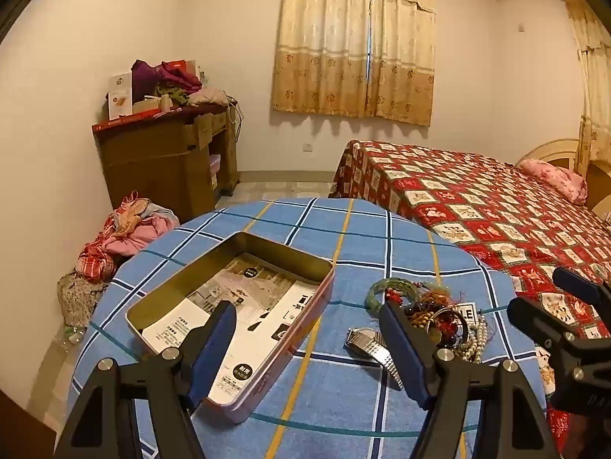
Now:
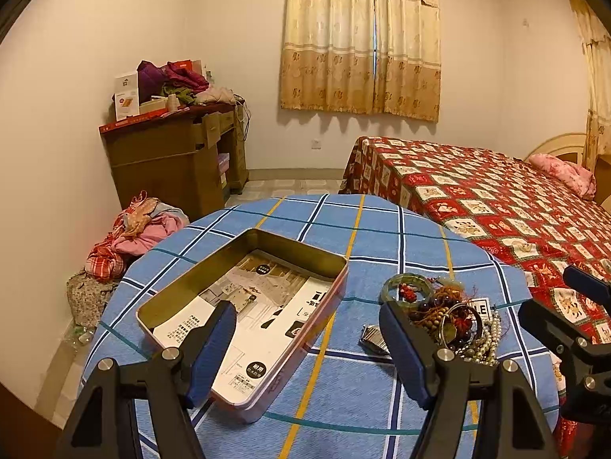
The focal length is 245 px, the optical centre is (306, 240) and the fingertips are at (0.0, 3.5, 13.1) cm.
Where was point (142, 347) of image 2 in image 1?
[132, 348]
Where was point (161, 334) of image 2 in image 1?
[150, 336]
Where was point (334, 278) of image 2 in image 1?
[320, 282]
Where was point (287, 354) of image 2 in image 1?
[272, 356]
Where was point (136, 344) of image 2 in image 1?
[126, 345]
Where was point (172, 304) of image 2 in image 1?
[161, 306]
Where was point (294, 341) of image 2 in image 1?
[280, 343]
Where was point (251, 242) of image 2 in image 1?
[240, 245]
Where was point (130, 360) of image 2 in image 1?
[120, 361]
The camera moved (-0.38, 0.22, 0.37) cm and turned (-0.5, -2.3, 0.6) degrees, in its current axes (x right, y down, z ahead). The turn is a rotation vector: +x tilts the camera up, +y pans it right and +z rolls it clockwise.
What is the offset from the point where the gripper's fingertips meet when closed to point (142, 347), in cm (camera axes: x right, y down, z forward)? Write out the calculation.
In image 1: (132, 348)
Lens distortion: too large to triangulate
Depth by eye: about 19.7 cm
Right of the camera: about -17.3 cm
Down from the camera: about 11.3 cm
Offset = (right, down, depth) - fingertips = (-17.3, 11.3, 19.7) - (0.0, 3.5, 13.1) = (-17.3, 7.8, 6.6) cm
Between the fingers? no
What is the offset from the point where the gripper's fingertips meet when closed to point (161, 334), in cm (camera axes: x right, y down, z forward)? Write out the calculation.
In image 1: (150, 336)
Lens distortion: too large to triangulate
Depth by eye: about 21.5 cm
Right of the camera: about -15.6 cm
Down from the camera: about 10.2 cm
Offset = (right, down, depth) - fingertips = (-15.6, 10.2, 21.5) - (0.0, 3.5, 13.1) = (-15.6, 6.7, 8.4) cm
Between the fingers? no
